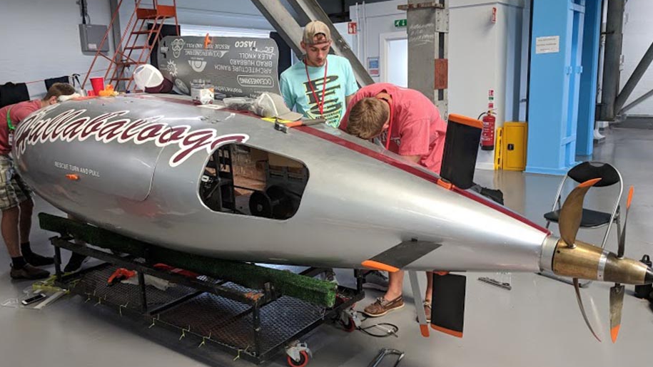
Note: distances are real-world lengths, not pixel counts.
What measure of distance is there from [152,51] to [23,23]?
196cm

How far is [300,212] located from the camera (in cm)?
247

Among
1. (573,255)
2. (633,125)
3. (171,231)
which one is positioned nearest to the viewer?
(573,255)

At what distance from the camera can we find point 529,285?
12.4 feet

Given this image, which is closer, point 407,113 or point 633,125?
point 407,113

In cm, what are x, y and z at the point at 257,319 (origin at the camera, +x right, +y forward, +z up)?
(-34, 266, -68)

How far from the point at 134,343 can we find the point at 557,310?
8.57 ft

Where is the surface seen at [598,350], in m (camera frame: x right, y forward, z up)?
(1.47, 2.93, -0.91)

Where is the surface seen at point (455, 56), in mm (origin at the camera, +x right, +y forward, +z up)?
(1939, 8047, 1908)

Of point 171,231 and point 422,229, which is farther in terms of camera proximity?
point 171,231

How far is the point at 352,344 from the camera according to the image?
305 centimetres

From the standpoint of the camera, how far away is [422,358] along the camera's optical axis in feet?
9.46

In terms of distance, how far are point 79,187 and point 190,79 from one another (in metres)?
1.15

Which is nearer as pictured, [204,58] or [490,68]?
[204,58]

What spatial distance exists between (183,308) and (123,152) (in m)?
1.09

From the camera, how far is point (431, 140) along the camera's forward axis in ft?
10.5

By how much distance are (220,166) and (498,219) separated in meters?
1.63

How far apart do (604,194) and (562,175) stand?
1137 millimetres

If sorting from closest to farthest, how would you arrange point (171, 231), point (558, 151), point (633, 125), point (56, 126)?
point (171, 231), point (56, 126), point (558, 151), point (633, 125)

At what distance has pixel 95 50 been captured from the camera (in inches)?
330

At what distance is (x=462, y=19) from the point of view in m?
7.85

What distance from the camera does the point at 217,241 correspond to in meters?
2.75

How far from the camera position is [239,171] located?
10.5 feet
